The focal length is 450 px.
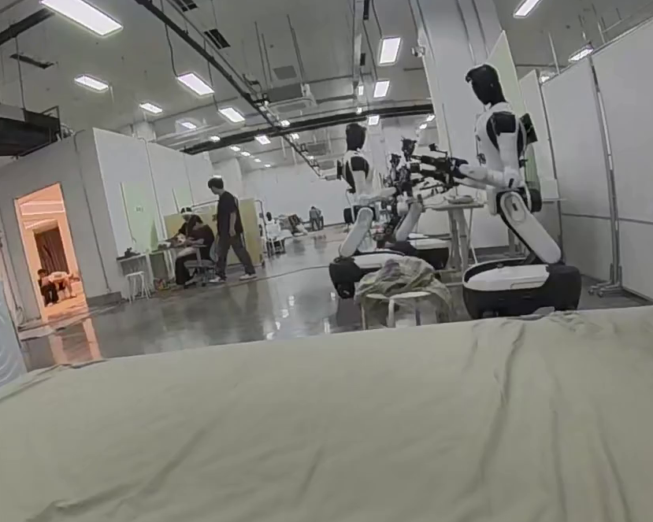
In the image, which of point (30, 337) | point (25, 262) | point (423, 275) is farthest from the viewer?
point (25, 262)

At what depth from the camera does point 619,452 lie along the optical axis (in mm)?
428

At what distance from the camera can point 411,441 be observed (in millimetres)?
527

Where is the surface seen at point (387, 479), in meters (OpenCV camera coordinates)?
(0.073, 0.233, 0.446)

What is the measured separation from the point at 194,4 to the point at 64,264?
5248 millimetres

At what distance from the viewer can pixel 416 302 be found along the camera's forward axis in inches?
62.62

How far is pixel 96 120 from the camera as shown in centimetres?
831.1

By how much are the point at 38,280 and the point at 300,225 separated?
15.973 feet

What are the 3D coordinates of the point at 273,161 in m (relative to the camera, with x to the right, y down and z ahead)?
(-0.919, -1.849, 8.213)

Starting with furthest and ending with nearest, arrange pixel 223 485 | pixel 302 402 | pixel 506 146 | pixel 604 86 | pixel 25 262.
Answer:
pixel 25 262 > pixel 604 86 > pixel 506 146 > pixel 302 402 > pixel 223 485

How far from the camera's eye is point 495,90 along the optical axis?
2.51 metres

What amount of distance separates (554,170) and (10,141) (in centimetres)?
738.3

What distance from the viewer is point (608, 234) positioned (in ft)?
10.37

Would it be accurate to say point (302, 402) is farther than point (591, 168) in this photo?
No

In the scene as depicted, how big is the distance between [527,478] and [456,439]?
0.12 metres

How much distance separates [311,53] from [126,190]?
4.50 meters

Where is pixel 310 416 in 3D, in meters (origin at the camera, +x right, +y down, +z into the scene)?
(-0.021, 0.228, 0.636)

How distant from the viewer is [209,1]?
7.19 m

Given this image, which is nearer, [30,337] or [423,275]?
[423,275]

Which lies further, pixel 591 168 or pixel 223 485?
pixel 591 168

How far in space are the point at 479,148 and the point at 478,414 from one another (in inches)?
94.54

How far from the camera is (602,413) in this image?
1.731ft

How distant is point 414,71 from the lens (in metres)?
8.35
